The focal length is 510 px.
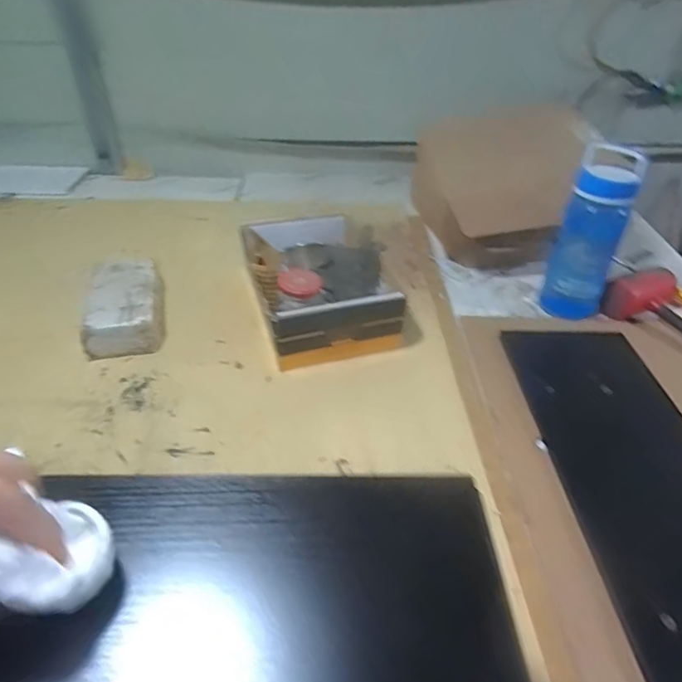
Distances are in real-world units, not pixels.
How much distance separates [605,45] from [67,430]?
142.8 cm

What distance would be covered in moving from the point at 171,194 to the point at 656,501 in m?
1.264

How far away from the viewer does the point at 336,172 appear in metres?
1.474

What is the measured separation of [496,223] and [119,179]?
102.3cm

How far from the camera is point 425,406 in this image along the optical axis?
2.420ft

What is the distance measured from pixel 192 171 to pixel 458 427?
3.693ft

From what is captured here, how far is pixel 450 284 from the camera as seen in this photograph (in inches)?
40.51

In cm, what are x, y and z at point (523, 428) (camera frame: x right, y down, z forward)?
(25.8, 12.4, 72.8)

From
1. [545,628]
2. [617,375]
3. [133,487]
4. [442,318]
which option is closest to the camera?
[133,487]

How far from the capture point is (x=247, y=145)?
4.716ft

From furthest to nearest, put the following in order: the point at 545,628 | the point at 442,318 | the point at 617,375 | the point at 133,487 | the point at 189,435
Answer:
1. the point at 442,318
2. the point at 617,375
3. the point at 189,435
4. the point at 545,628
5. the point at 133,487

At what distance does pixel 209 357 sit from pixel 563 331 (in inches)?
23.60

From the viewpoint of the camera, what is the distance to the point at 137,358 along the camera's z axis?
80.9 centimetres

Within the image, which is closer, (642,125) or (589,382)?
(589,382)

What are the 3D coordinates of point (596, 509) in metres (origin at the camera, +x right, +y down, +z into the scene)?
(0.323, 0.213, 0.650)

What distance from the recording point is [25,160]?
1.557m

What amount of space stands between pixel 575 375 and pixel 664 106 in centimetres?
98.7

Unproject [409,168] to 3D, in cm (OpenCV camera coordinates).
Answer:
(19.5, -49.1, 145.8)

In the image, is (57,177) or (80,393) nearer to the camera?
(80,393)

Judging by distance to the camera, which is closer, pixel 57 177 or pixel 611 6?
pixel 611 6

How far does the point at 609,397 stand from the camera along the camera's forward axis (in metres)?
0.746

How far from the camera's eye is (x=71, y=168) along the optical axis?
56.64 inches

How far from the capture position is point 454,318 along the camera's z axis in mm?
925
